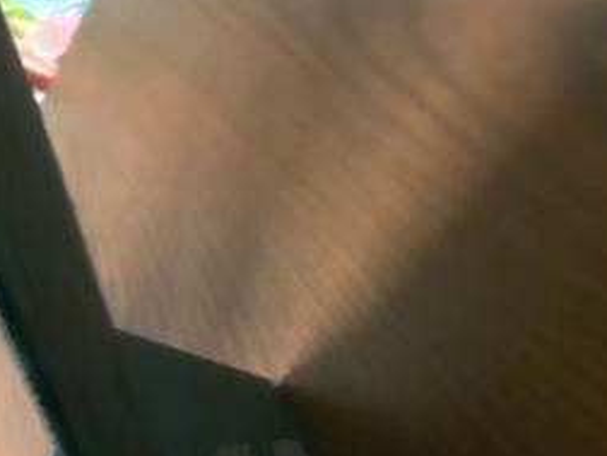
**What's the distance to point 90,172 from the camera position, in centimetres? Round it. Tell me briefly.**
Looking through the camera, point 90,172 is about 67 centimetres away.

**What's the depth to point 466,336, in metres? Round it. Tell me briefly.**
The camera is separated from point 466,336 by 0.26 metres.

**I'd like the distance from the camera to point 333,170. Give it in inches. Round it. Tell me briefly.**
Relative to the camera, point 333,170 sits at a depth of 14 inches.

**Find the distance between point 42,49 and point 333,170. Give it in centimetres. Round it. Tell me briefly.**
Taking depth into account, point 42,49 and point 333,170 are 89 centimetres apart.

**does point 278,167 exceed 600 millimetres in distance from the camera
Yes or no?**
no

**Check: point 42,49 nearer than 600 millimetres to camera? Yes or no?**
no

